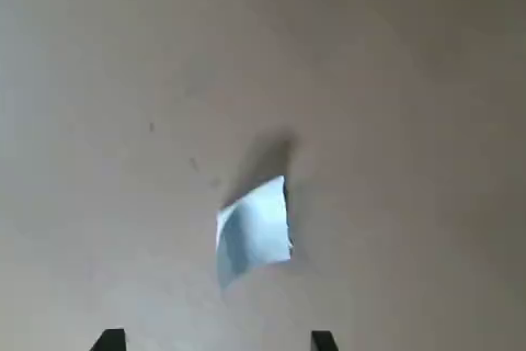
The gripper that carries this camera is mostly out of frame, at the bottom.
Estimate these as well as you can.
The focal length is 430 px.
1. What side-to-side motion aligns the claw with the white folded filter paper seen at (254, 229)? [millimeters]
Right: 16 mm
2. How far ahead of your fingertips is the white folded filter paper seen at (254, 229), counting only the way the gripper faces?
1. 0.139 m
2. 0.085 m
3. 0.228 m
1
